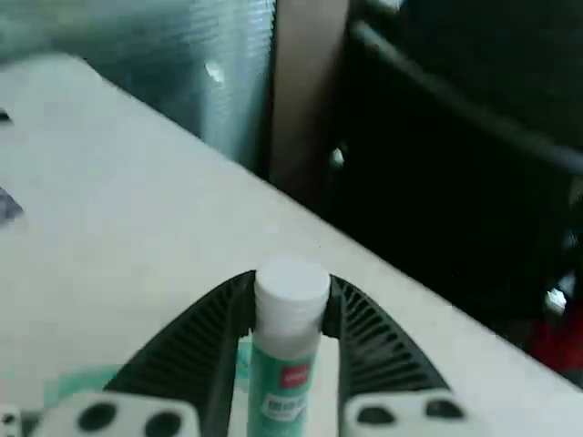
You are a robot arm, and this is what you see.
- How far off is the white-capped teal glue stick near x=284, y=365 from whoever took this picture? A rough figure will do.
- Maybe 13 cm.
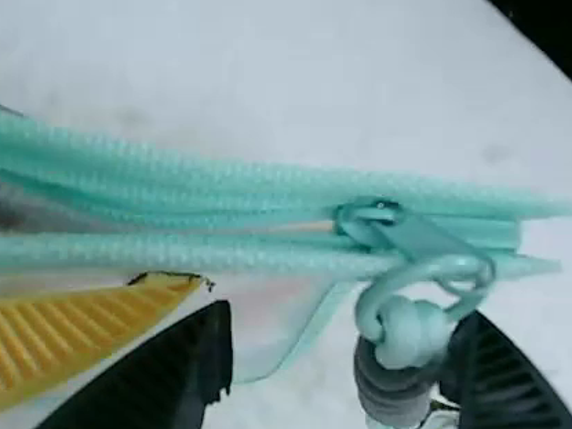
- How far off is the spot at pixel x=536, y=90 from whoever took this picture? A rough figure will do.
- Maybe 43 cm.
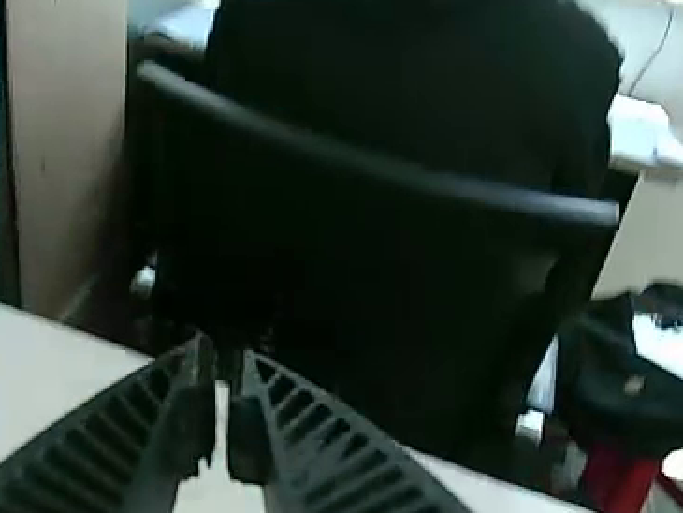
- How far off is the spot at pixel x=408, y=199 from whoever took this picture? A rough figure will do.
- Maybe 82 cm.
